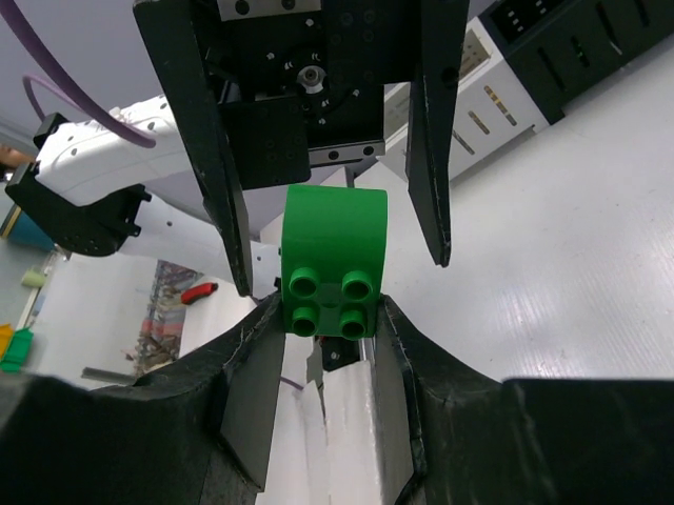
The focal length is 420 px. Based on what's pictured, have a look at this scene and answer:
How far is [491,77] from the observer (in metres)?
0.468

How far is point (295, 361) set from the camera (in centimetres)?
72.0

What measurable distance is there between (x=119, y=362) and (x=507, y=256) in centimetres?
223.7

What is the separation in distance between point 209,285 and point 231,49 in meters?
0.922

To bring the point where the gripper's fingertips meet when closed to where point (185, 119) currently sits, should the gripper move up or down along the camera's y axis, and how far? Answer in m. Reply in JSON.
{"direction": "up", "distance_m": 0.070}

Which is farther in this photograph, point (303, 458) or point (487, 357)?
point (303, 458)

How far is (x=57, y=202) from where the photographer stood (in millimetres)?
384

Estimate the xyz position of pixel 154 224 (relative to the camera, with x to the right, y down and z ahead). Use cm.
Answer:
(-21.6, -2.9, 46.5)

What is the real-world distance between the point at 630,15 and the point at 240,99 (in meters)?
0.443

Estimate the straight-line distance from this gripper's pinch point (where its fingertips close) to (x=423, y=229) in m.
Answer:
0.068

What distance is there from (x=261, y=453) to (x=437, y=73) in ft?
0.499

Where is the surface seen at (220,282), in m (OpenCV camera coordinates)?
(-0.311, 0.081, 1.031)

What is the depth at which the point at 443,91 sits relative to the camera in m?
0.172

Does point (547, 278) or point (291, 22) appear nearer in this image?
point (291, 22)

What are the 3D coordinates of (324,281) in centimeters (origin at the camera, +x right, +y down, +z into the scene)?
(-0.6, 1.0, 13.1)

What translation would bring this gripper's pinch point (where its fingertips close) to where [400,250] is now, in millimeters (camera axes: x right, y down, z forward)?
(90, -17, 484)

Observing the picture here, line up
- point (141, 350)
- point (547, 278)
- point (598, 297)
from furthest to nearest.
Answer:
point (141, 350) > point (547, 278) > point (598, 297)

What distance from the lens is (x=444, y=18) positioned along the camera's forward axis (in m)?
0.160

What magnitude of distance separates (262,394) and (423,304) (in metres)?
0.478

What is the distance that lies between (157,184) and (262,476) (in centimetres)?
81.6

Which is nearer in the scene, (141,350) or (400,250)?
(400,250)

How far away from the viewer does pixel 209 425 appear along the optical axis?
65 mm

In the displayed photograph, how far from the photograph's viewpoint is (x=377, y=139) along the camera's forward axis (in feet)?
0.750

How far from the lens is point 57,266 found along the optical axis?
2302 millimetres

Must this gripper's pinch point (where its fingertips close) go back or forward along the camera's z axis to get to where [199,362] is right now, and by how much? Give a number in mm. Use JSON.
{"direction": "back", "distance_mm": 65}

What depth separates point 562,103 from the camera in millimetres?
502

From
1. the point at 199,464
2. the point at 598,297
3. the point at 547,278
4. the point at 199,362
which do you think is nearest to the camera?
the point at 199,464
